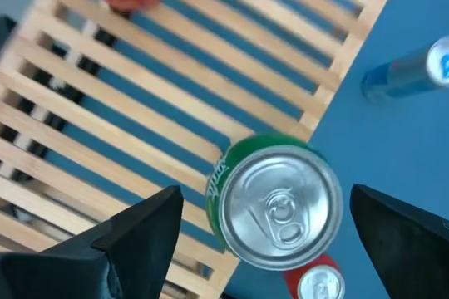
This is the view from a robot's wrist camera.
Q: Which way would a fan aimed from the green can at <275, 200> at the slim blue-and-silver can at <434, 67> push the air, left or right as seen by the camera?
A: Right.
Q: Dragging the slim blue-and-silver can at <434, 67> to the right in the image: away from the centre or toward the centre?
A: Away from the centre.
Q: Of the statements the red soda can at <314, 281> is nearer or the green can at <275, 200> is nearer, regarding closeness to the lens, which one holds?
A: The green can is nearer.
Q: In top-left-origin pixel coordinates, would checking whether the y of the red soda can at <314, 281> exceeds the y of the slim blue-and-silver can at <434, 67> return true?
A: Yes.
